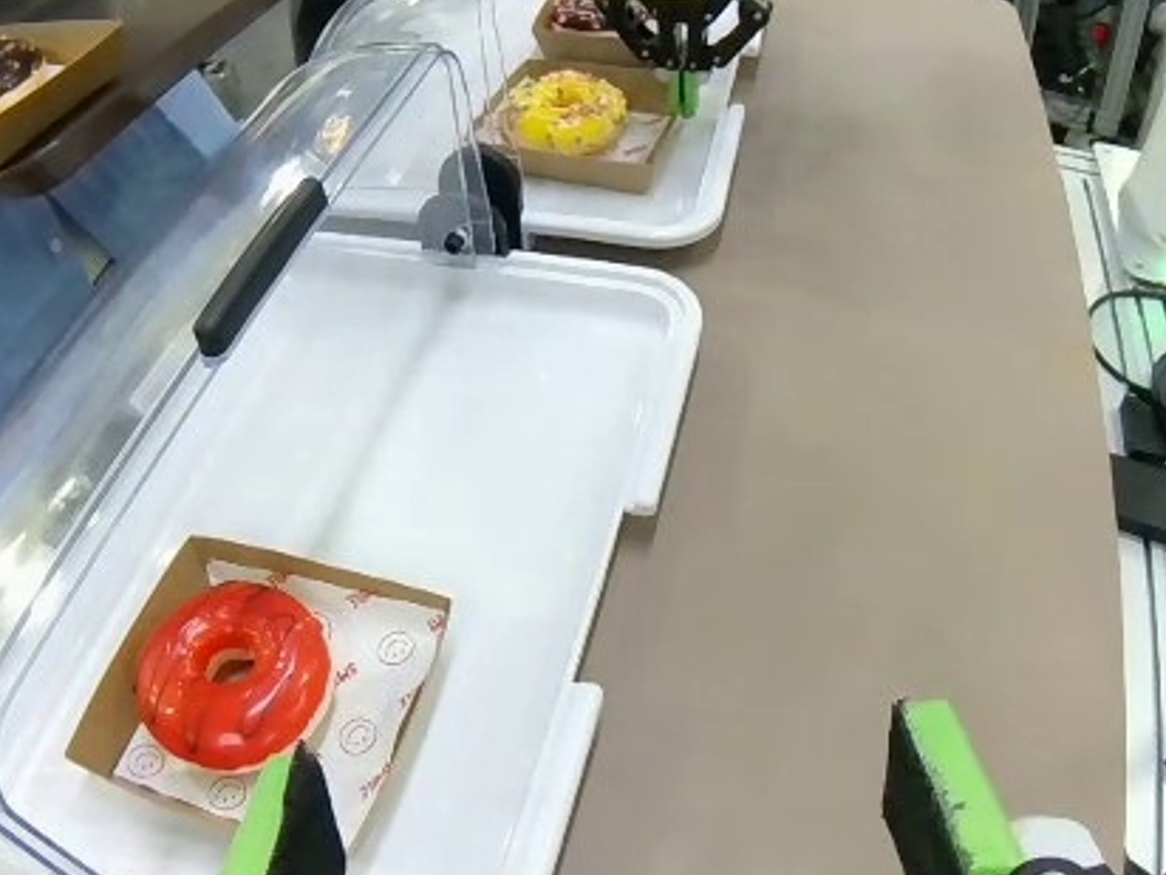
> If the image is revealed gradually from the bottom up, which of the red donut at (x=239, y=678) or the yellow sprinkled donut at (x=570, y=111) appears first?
the red donut
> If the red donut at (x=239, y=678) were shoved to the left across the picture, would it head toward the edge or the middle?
the edge
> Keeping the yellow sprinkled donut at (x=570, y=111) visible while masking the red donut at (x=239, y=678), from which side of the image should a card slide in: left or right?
left
